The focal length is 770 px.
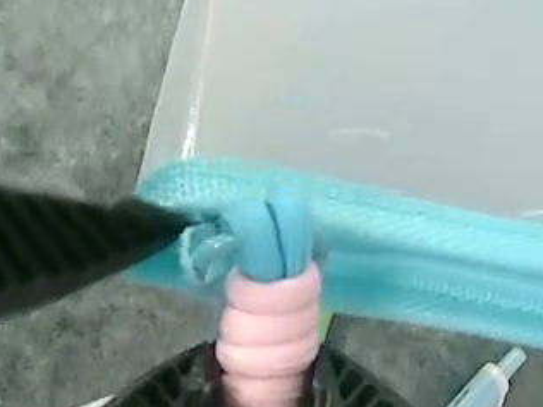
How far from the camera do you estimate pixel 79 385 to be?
234mm

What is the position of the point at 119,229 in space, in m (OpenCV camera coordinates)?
(-0.023, 0.004, 0.118)

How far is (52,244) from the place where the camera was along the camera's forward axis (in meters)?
0.108

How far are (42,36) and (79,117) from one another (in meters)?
0.030

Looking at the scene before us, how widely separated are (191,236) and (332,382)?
0.033 metres

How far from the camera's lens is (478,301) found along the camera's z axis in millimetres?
156

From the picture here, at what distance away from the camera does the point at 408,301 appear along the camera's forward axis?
0.154m

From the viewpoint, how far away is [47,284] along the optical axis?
105mm

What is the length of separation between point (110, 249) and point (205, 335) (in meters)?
0.129

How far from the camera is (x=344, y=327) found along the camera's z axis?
242 millimetres

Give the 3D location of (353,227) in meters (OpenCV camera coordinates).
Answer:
(0.015, 0.004, 0.141)

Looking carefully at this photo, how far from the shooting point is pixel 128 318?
0.239m

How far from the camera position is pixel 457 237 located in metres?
0.145

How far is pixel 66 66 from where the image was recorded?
0.257 m

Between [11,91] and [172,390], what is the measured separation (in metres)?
0.166

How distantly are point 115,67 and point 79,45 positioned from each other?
0.014 meters

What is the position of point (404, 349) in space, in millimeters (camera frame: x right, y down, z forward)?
(42, 46, 241)
